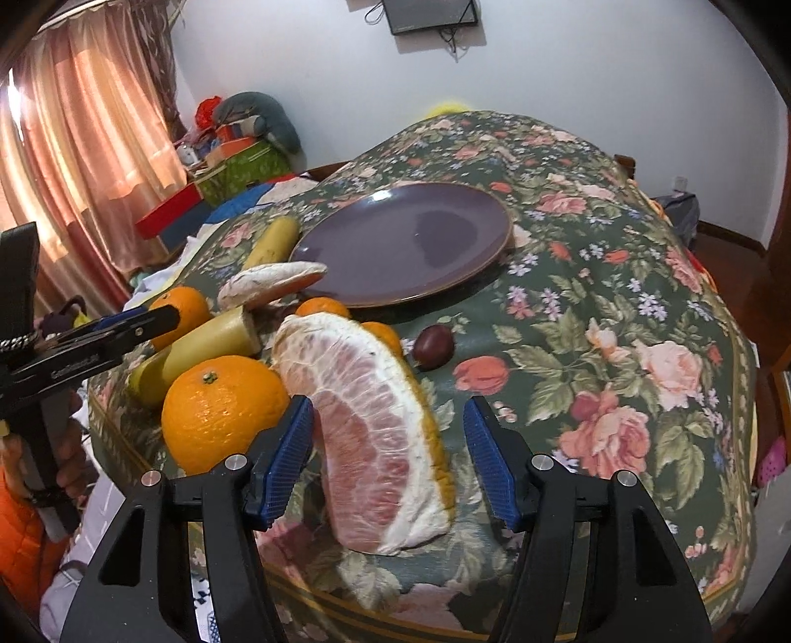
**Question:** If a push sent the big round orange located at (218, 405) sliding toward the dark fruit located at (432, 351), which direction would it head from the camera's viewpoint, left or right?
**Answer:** right

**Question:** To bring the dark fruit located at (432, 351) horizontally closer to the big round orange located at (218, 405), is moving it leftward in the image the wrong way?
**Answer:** no

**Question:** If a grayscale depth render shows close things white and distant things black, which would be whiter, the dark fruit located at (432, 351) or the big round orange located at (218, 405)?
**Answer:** the big round orange

